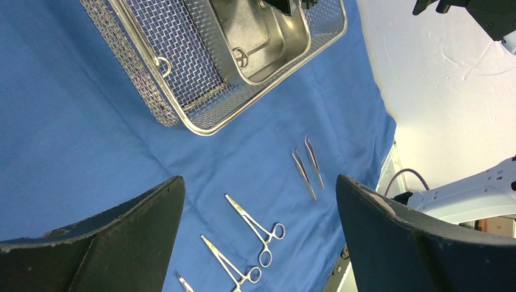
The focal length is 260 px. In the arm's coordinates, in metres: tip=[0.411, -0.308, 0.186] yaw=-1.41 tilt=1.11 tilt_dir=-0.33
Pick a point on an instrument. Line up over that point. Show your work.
Instrument: pixel (271, 234)
Spot straight below the gripper: (147, 168)
Offset right in the picture ≈ 0.190 m
Offset up in the picture ≈ -0.110 m
Picture right, in the arm's axes = (cos(yaw), sin(yaw)) = (cos(-1.41), sin(-1.41)) = (0.160, -0.987)
Picture up, in the arm's axes = (-sin(yaw), cos(yaw)) = (0.987, 0.160)
Move = offset right × picture right + offset up × picture up = 0.190 × (0.160, -0.987) + (-0.110) × (0.987, 0.160) = (-0.078, -0.205) m
New position = tip + move = (0.411, -0.308) + (-0.078, -0.205) = (0.333, -0.513) m
Length of the move = √((-0.078)² + (-0.205)²) = 0.219 m
Lined up before moving (within 0.02 m)? 0.219 ≥ 0.02, so no
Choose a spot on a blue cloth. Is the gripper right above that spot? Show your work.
Blue cloth: pixel (88, 149)
Spot straight below the gripper: (147, 168)
Offset right in the picture ≈ -0.053 m
Offset up in the picture ≈ 0.019 m
Picture right, in the arm's axes = (cos(yaw), sin(yaw)) = (cos(-1.41), sin(-1.41)) = (0.160, -0.987)
Picture up, in the arm's axes = (-sin(yaw), cos(yaw)) = (0.987, 0.160)
Move = offset right × picture right + offset up × picture up = -0.053 × (0.160, -0.987) + 0.019 × (0.987, 0.160) = (0.010, 0.055) m
New position = tip + move = (0.411, -0.308) + (0.010, 0.055) = (0.421, -0.253) m
Length of the move = √(0.010² + 0.055²) = 0.056 m
Lined up (within 0.02 m)? 0.056 ≥ 0.02, so no
